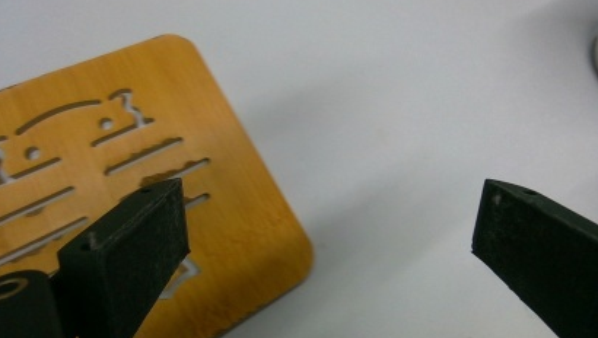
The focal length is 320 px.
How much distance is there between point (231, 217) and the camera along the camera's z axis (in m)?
0.14

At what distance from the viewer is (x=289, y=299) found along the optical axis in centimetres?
13.8

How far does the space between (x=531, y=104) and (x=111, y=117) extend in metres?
0.24

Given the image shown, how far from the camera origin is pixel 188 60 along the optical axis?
163 millimetres

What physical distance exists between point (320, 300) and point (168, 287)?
0.06 m

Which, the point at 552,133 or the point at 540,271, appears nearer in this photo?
the point at 540,271

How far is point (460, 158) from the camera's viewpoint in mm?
174

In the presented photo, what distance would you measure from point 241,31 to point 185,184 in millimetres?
94

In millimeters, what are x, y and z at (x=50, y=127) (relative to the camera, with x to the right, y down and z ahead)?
(-111, -19, 142)

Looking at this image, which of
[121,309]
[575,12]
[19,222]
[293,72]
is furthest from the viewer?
[575,12]

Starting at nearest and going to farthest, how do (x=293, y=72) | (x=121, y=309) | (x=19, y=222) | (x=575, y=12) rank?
(x=121, y=309) < (x=19, y=222) < (x=293, y=72) < (x=575, y=12)

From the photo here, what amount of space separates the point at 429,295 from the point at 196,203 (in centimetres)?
11.6

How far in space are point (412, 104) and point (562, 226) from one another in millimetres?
124

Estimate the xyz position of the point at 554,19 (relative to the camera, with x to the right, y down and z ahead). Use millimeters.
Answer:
(182, -107, 223)

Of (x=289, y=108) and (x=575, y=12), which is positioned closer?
(x=289, y=108)

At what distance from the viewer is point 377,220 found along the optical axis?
155mm

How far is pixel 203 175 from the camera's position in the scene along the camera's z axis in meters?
0.14

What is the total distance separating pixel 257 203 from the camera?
144 mm

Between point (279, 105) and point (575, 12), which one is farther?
point (575, 12)

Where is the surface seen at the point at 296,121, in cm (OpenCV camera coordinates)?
(-0.1, -2.5, 16.6)

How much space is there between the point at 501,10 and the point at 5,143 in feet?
0.97

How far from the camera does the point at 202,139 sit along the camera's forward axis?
15.1 centimetres

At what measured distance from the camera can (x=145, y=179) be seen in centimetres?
14.0
